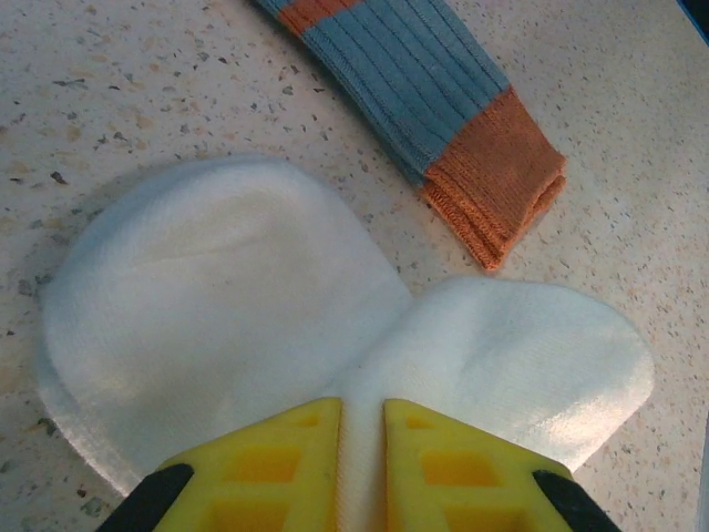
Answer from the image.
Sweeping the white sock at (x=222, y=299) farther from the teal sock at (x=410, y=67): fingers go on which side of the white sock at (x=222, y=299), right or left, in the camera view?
Right
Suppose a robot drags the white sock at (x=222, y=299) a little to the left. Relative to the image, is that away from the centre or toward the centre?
Away from the centre
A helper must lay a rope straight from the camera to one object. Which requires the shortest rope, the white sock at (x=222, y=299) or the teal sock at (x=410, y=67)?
The white sock
